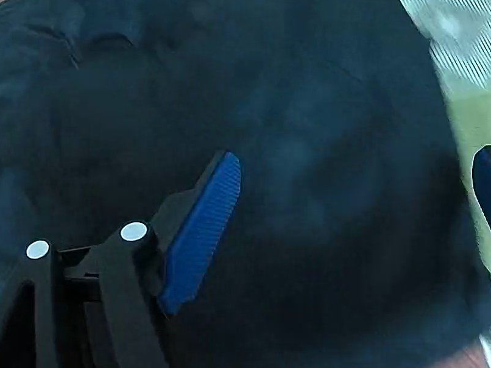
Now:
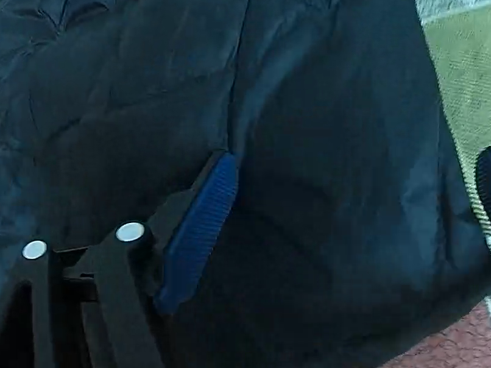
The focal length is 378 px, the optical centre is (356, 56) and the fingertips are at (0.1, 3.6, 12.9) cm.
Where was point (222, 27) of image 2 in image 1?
[260, 84]
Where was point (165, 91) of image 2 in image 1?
[202, 139]
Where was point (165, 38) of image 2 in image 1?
[204, 87]
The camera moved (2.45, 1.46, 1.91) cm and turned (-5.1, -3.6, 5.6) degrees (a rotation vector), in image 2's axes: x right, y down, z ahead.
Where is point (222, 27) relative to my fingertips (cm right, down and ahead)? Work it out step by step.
In image 1: (260, 84)
Lens distortion: small
Corrected for the turn = (260, 84) rotated by (5.1, 3.6, -5.6) degrees = (287, 58)
Shift in x = 287 - 222 = 65 px
Pixels from centre = 287 - 356 = -69 px
Depth = (focal length * move right - pixels from centre * move ahead) / shift = (378 * 2.45 - (-69) * 1.91) / 65 = (926.1 - (-131.79)) / 65 = 1057.89 / 65 = 16.3 cm
Right of the camera ≈ -6.0 cm
Down from the camera ≈ -1.3 cm
From the fingertips = (right, down, depth) - fingertips = (-6.0, -1.3, 16.3) - (0.1, 3.6, 12.9) = (-6.1, -4.9, 3.4) cm
Would closing now pinch that exact spot? no
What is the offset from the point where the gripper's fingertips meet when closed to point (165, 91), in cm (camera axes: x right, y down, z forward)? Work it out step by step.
In image 1: (202, 139)
Lens distortion: too large to triangulate
Depth ≈ 15.1 cm
Right of the camera ≈ -8.4 cm
Down from the camera ≈ 1.5 cm
From the fingertips = (right, down, depth) - fingertips = (-8.4, 1.5, 15.1) - (0.1, 3.6, 12.9) = (-8.5, -2.1, 2.2) cm
Would closing now pinch that exact spot? no
